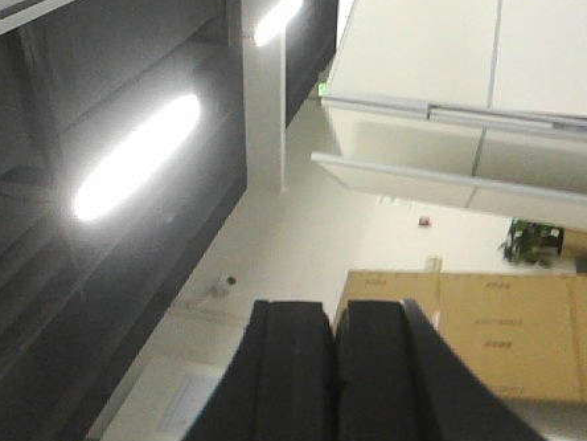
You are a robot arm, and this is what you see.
Depth to the point at [472, 29], please. I need it in inches. Tell me briefly.
Around 78.6 inches.
Depth to the point at [401, 358], please. I need it in inches. Tell me briefly.
Around 3.7 inches.
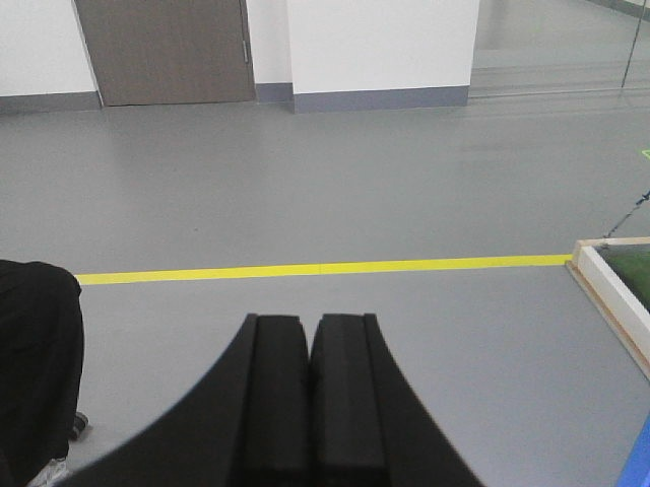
Depth to the point at [323, 113], please. I need it in inches. Tell me briefly.
Around 108.4 inches.
Depth to the point at [273, 195], please. I need it in inches. Tell me briefly.
Around 79.3 inches.
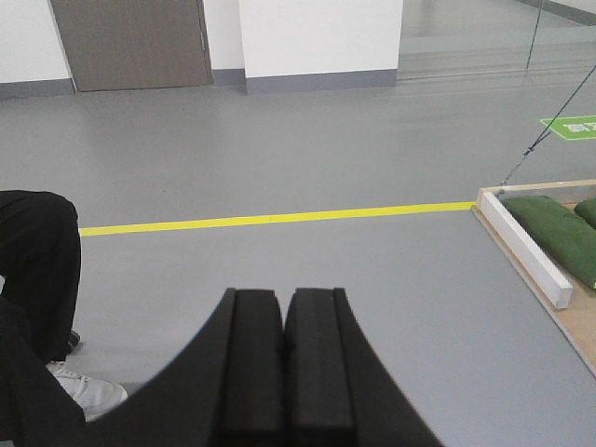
Depth to the point at [458, 264], please. I need it in inches. Tell me briefly.
Around 57.8 inches.
Depth to the point at [593, 116], please. I need it in inches. Tell me briefly.
Around 93.4 inches.
